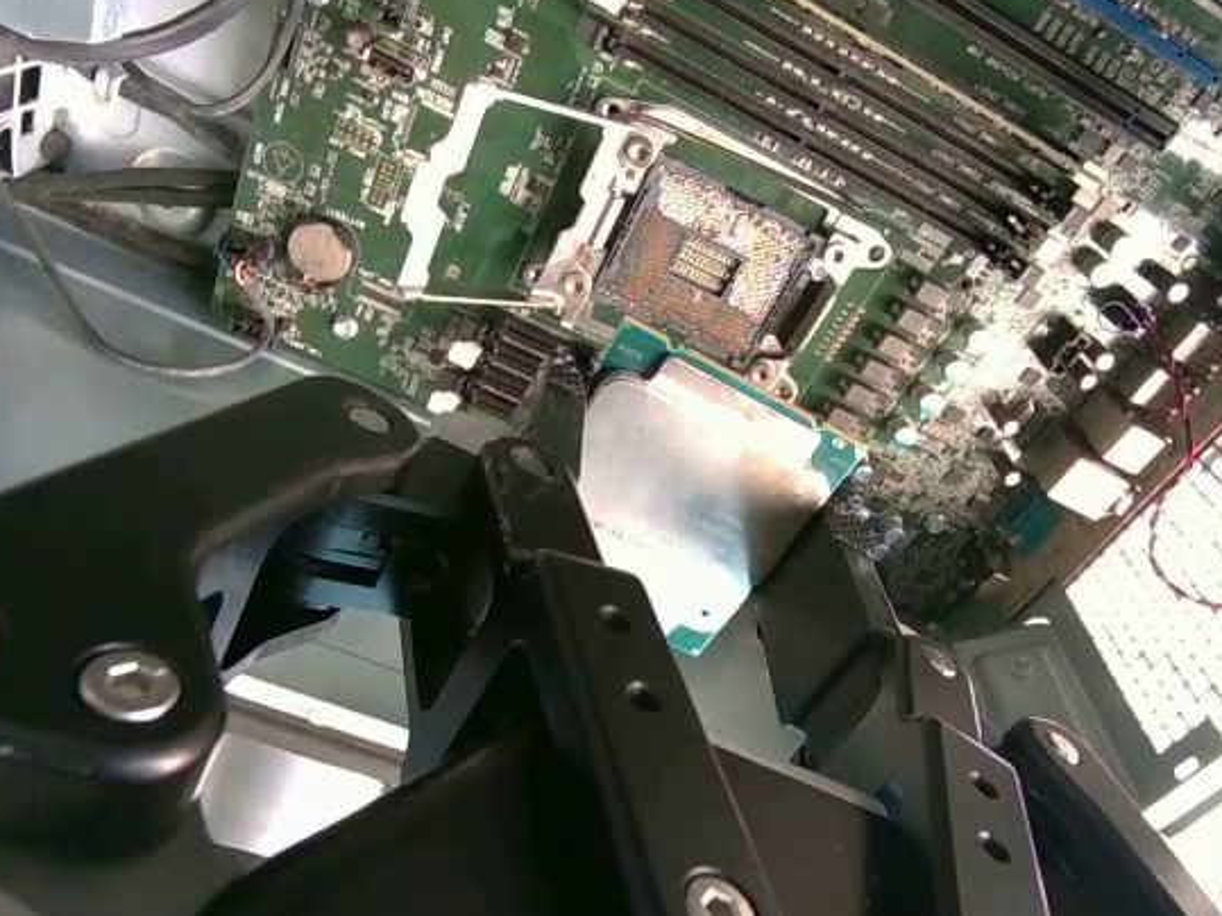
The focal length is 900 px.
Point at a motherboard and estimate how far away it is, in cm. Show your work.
Pixel: (880, 236)
Endpoints: (234, 318), (1218, 318)
Size in the image = 1218 − 234 = 984 px
Real size ≈ 32.4 cm
Distance from the camera = focal length × real size ÷ size in the image = 900 × 32.4 ÷ 984 = 29.6 cm
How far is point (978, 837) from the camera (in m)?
0.087
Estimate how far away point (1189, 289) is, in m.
0.285
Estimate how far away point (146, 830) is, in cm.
6.1
